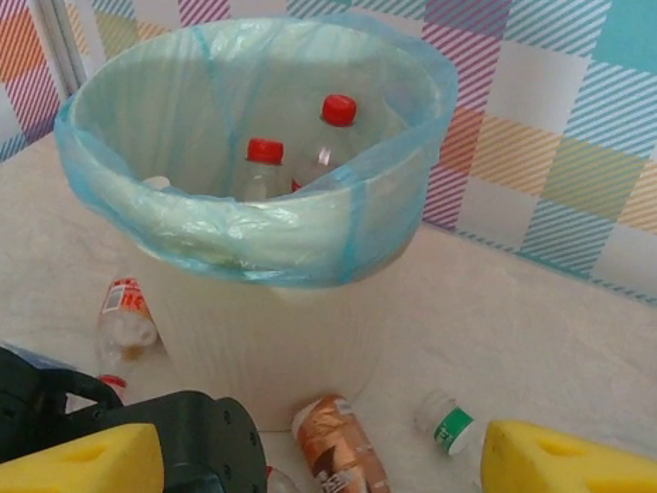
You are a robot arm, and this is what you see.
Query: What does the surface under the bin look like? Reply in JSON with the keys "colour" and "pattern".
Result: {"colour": "pale beige", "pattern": "faint mottling"}
Query: How far away does the bin at column 274, row 325 sit from the point where this was shot, in cm? Tell me briefly.
Result: It's 39.0 cm away.
Query: Which lies at a shorter distance from the camera: the spot at pixel column 178, row 256 or the spot at pixel column 334, row 2? Tell me briefly.
Result: The spot at pixel column 178, row 256 sits closer.
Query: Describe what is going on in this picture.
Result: A pale bin with a thin plastic liner holds some clear bottles, and more empty drink containers lie around its base. Yellow gripper fingers and a black mechanical part show along the bottom edge. Behind the bin is a colourful patchwork-patterned backdrop.
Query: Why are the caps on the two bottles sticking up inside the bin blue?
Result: Those caps are actually red, not blue.
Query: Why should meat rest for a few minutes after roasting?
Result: Resting helps the meat hold on to its juices when it is cut.
Query: Okay, the spot at pixel column 225, row 23 versus the spot at pixel column 238, row 462: which one's closer to the camera? Use a full sentence.
Result: It looks like the spot at pixel column 238, row 462 is nearer.
Query: closer to camera: the spot at pixel column 601, row 150 or the spot at pixel column 51, row 106? Tell me briefly.
Result: That's the spot at pixel column 601, row 150.
